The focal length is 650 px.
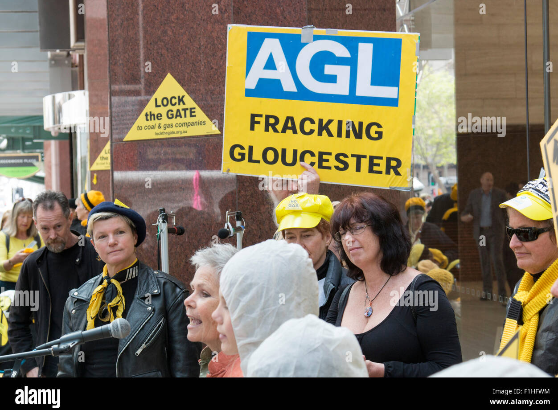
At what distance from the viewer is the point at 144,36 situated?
642 cm

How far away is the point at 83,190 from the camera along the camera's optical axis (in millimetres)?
15056

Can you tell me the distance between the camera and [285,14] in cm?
612

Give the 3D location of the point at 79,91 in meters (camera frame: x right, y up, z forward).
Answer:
(-4.53, 2.58, 14.76)

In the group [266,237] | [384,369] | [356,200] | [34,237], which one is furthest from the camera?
[34,237]

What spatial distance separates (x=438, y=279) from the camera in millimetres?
7717

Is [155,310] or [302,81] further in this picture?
[302,81]

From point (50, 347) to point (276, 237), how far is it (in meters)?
2.10

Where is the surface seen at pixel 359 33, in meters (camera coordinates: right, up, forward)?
(0.57, 1.21, 4.59)

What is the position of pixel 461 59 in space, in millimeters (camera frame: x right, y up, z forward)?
(2274, 1812, 8118)

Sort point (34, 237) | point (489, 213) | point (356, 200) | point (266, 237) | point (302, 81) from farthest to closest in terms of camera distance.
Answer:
1. point (34, 237)
2. point (489, 213)
3. point (266, 237)
4. point (302, 81)
5. point (356, 200)

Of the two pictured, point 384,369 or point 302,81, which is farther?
point 302,81

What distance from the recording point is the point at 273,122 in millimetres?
4628

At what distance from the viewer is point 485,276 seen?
7656 mm

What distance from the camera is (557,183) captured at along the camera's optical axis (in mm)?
2200

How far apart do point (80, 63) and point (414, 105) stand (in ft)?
45.5

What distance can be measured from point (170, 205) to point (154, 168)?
414 mm

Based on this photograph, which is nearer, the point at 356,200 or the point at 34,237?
the point at 356,200

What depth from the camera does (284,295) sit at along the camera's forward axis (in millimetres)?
2127

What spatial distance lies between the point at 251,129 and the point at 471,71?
4298 millimetres

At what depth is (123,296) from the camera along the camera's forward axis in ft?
11.9

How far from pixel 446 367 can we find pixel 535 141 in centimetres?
447

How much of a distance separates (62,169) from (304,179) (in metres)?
23.3
